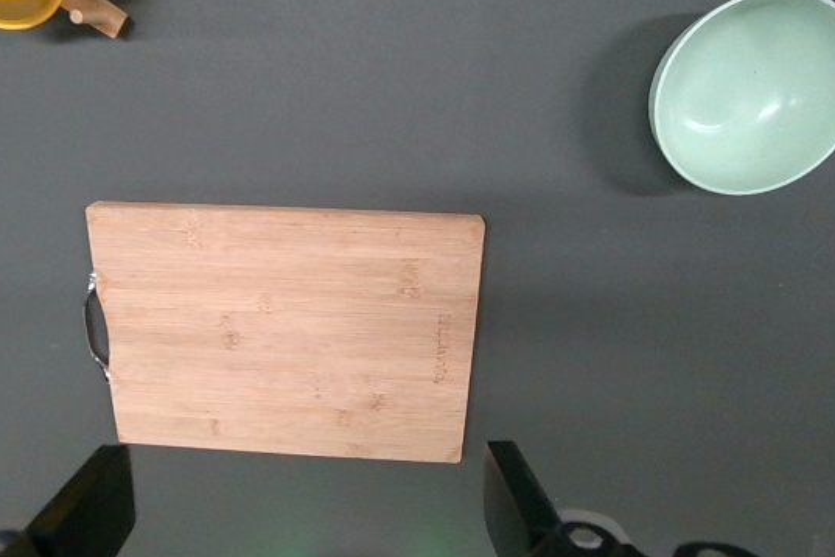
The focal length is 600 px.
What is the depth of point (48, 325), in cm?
55.6
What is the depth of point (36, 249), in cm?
53.1
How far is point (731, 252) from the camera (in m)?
0.490
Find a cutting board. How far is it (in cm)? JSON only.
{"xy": [300, 332], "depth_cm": 52.7}
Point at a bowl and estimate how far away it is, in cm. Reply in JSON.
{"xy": [745, 87], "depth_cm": 44.0}
